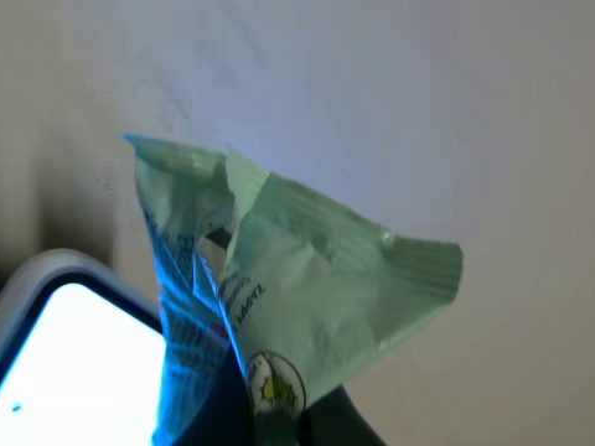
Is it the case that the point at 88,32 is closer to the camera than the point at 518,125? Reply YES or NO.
YES.
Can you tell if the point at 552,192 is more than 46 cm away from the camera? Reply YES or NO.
NO.
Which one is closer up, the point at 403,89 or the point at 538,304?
The point at 403,89.
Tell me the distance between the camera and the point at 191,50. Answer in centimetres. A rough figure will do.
16 cm.
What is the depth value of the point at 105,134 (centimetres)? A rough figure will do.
17 cm.
